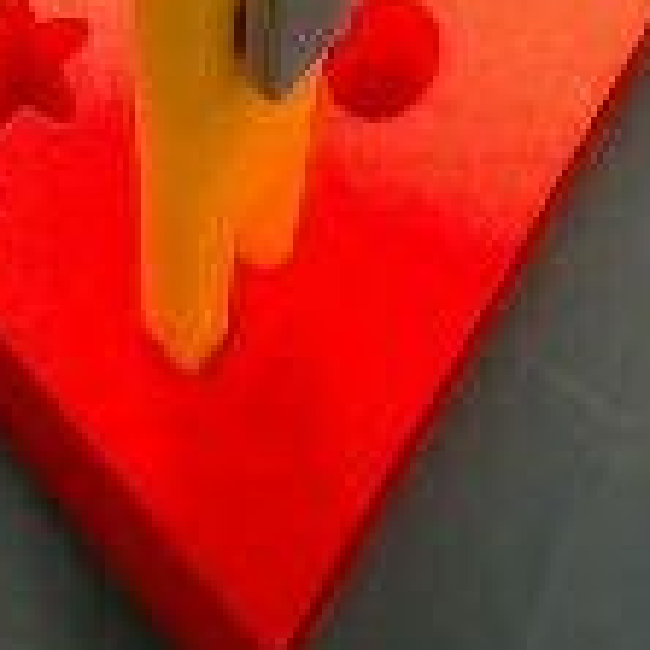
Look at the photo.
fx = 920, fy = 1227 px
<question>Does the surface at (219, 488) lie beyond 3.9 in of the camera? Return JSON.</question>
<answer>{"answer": true}</answer>
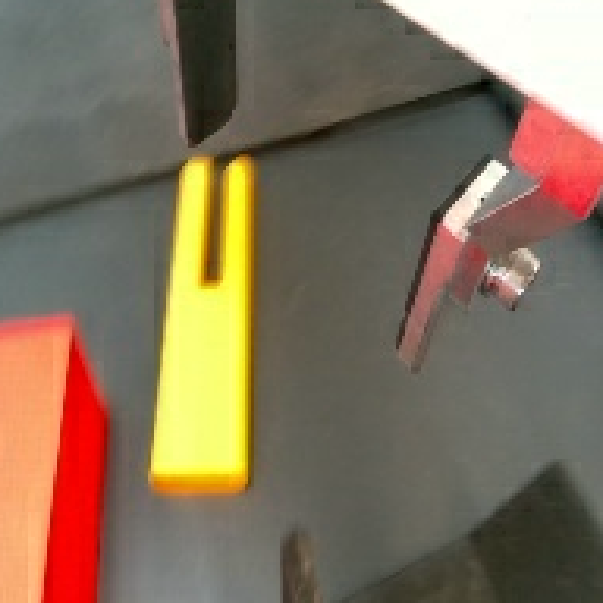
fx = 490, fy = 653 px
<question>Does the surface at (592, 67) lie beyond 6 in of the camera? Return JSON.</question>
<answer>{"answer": false}</answer>
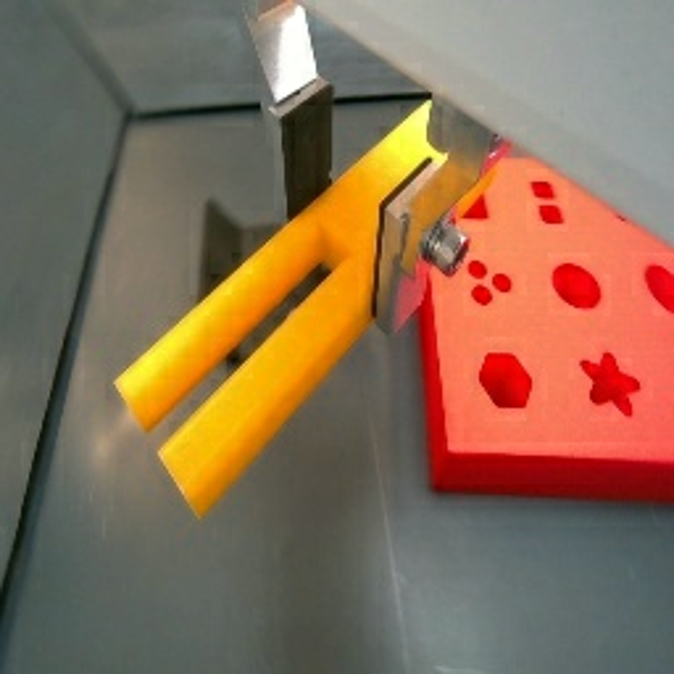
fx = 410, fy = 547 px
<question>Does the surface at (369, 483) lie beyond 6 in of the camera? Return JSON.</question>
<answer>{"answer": true}</answer>
